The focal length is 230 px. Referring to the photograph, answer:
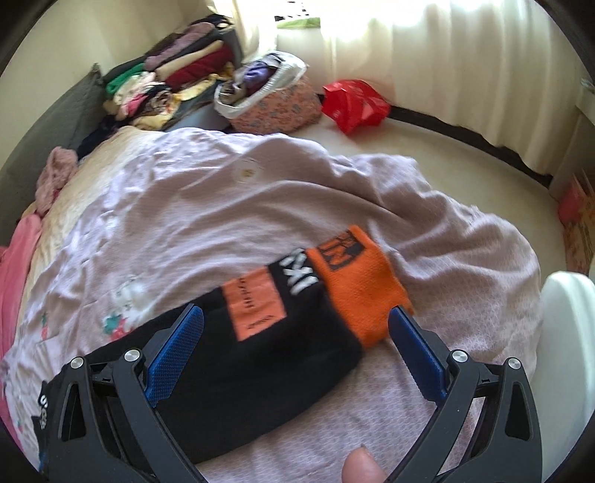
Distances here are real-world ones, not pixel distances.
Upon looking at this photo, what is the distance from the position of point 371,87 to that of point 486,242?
1297mm

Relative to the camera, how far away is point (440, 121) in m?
0.942

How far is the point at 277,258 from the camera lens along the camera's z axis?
0.191 m

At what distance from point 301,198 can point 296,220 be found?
22 mm

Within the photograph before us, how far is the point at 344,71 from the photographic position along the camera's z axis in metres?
1.014

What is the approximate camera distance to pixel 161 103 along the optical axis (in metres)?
0.990

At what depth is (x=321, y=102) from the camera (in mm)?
1249

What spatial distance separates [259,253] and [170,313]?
98 mm

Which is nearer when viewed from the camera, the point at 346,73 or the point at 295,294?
the point at 295,294

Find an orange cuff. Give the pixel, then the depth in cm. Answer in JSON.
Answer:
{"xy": [356, 290], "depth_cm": 14.4}

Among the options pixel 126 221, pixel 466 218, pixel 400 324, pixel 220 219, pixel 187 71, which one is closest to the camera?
pixel 400 324

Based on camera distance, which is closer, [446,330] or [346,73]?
[446,330]

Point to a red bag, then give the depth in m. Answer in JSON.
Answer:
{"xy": [353, 104], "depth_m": 0.980}

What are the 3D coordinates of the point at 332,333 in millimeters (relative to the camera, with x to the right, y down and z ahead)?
(23, 56, 135)

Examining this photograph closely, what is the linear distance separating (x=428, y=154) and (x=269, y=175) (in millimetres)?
1074

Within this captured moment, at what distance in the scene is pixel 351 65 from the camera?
0.971 metres

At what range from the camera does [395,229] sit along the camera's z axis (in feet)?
0.550

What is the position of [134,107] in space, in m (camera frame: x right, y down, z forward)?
(-0.985, -0.833, 0.936)

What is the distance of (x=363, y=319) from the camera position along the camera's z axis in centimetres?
13.2
